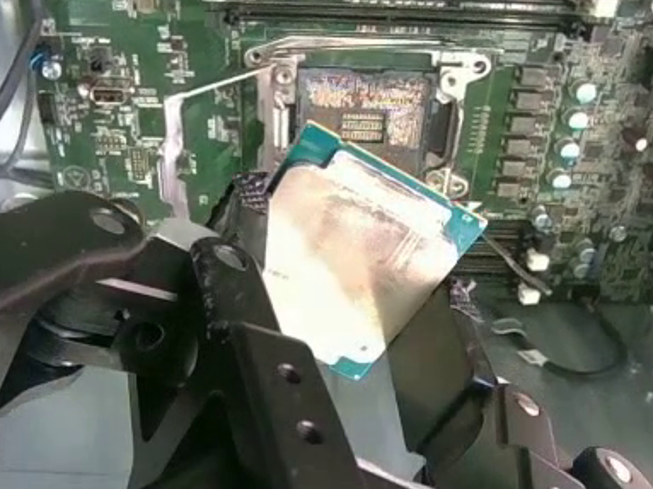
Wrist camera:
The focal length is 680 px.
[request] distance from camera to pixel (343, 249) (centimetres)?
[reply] 14.4 centimetres.
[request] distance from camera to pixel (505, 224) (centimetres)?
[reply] 33.0 centimetres.
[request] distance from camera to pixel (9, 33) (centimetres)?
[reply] 29.6 centimetres.
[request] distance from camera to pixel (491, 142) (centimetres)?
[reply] 31.1 centimetres.
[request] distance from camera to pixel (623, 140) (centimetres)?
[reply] 31.1 centimetres.
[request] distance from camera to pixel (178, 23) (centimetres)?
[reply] 28.3 centimetres.
